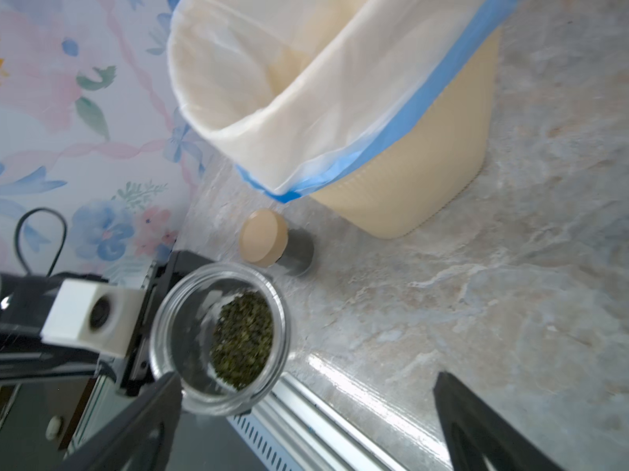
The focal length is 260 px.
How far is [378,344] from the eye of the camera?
14.50 inches

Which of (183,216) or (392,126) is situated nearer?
(392,126)

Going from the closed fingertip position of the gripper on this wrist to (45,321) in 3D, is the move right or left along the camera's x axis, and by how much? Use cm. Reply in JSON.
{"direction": "left", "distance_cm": 15.1}

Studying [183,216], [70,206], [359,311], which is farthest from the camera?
[183,216]

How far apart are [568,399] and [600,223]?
17.1 cm

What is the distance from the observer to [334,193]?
24.6 cm

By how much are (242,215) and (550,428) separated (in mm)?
569

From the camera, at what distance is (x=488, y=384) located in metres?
0.295

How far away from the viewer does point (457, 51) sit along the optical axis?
0.159m

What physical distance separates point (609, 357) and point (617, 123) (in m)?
0.235

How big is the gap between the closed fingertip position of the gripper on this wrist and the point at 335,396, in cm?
33.2

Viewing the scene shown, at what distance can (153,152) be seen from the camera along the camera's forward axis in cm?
70.5

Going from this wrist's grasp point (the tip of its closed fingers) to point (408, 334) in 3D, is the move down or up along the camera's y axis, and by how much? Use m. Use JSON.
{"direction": "down", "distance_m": 0.073}

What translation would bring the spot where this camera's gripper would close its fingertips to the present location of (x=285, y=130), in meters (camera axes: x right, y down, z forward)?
(-0.016, -0.107, 0.057)

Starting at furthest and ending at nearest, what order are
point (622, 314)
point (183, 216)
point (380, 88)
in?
point (183, 216) → point (622, 314) → point (380, 88)

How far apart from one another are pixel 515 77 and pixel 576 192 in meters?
0.174

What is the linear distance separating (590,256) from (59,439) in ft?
4.215

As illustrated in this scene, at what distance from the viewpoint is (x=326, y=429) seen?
374 millimetres

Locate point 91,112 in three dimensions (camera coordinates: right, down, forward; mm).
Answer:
(-501, -258, 587)

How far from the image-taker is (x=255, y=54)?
31.6 cm

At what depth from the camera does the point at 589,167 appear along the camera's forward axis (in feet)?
0.980

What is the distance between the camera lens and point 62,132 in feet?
1.830

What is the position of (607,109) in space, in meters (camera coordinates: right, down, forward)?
(0.334, -0.134, 0.305)

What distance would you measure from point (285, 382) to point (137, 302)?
0.956 feet

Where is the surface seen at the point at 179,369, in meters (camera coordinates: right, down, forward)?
(-0.110, 0.102, 0.214)

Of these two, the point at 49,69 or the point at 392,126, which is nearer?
the point at 392,126

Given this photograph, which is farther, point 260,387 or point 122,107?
point 122,107
